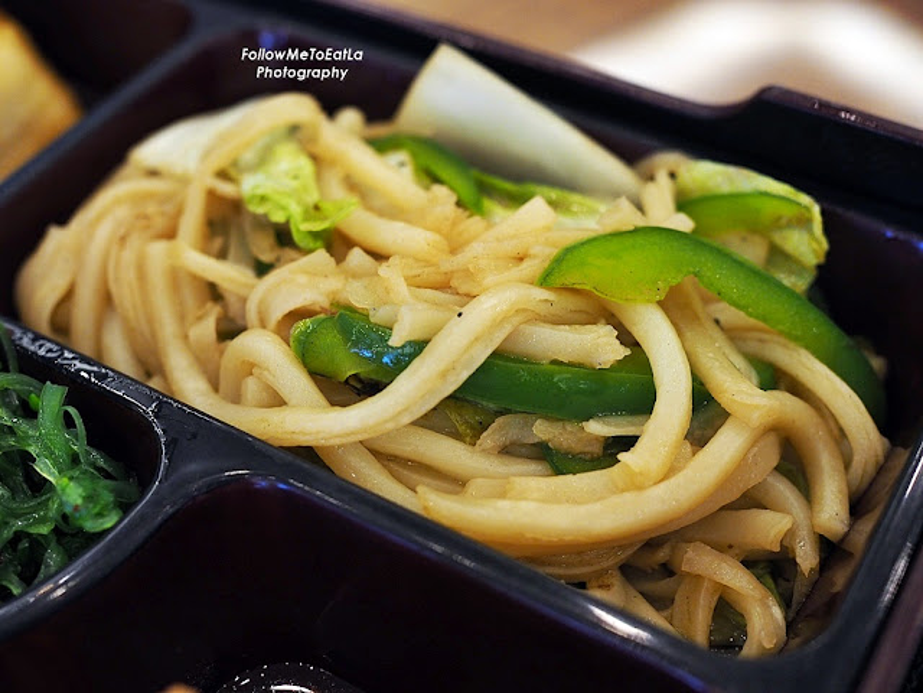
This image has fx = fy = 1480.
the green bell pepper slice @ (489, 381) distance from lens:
8.7 inches
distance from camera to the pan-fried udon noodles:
8.7 inches
